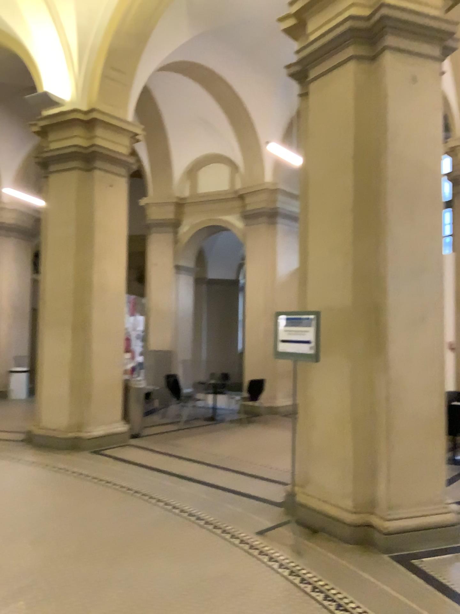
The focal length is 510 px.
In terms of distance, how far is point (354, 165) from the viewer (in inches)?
168

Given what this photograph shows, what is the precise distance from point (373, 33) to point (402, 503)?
380cm

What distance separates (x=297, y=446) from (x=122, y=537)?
67.1 inches

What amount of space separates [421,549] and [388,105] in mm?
3459

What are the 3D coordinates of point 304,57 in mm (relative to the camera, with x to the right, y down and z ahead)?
(669, -2259, 4695)

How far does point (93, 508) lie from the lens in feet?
14.9

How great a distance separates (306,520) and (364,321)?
68.9 inches

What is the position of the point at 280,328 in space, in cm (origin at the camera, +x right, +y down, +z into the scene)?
(41, 19, 423)

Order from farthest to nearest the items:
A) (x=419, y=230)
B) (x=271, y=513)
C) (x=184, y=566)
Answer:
(x=271, y=513), (x=419, y=230), (x=184, y=566)

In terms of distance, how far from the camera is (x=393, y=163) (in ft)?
13.6

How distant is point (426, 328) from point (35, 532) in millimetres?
3520

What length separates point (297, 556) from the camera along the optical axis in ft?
12.2

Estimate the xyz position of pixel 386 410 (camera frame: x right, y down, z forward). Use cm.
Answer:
(122, 82, 404)

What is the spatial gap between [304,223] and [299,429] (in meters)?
1.90

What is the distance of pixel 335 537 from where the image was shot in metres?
4.06

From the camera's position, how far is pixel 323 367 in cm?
447

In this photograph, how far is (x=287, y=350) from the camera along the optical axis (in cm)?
417

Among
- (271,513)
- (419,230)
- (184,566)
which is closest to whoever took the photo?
(184,566)

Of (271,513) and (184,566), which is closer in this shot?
(184,566)

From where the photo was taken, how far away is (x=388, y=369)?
406 centimetres

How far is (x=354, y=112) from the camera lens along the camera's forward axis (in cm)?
430

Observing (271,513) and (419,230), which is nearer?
(419,230)
